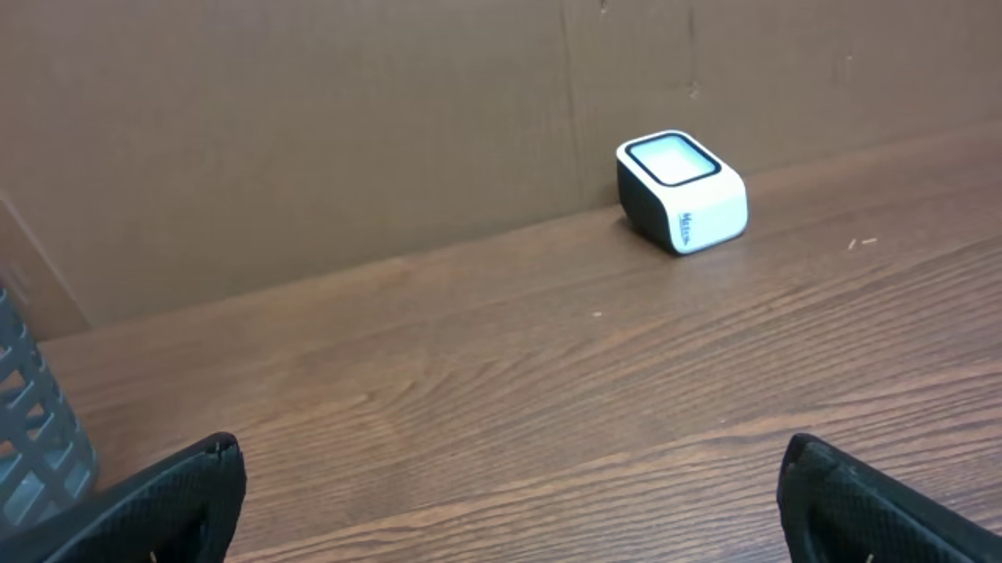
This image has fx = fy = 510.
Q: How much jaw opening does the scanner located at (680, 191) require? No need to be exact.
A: Just about 117 mm.
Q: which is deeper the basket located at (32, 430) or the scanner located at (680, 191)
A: The scanner is further.
